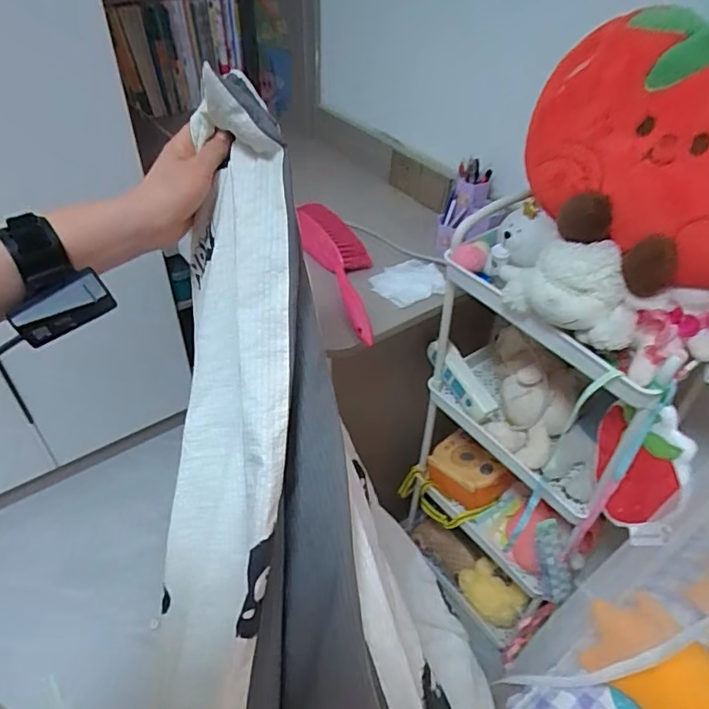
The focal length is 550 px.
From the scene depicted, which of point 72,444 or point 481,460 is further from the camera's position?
point 72,444

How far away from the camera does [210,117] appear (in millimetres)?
449

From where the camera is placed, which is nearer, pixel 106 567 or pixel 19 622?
pixel 19 622

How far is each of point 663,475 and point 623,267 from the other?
0.262 m

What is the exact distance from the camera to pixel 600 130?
2.305 feet

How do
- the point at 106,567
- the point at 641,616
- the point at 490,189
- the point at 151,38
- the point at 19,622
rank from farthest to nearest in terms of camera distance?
the point at 106,567 > the point at 19,622 > the point at 490,189 > the point at 151,38 > the point at 641,616

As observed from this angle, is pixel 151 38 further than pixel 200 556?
Yes

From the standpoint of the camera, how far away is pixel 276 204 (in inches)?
17.51

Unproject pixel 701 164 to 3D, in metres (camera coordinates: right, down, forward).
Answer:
(0.392, -0.215, 0.621)

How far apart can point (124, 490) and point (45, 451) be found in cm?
23.0

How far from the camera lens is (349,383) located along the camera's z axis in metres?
1.156

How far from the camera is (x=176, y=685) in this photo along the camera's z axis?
0.522 m

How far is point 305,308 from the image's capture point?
17.91 inches

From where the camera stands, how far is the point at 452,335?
1064 millimetres

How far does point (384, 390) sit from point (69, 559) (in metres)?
0.920

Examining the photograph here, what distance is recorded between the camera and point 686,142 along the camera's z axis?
629mm

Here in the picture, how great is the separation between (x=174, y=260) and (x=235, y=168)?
85.6cm

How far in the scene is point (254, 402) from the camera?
0.432 meters

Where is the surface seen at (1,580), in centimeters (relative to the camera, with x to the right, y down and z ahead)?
(-83.5, 53.4, 129.9)

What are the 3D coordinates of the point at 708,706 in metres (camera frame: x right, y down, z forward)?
(0.395, 0.393, 0.613)

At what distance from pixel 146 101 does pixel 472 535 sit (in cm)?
111.4

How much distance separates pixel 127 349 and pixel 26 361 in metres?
0.226

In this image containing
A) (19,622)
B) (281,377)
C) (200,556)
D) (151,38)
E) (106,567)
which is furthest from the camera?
(106,567)
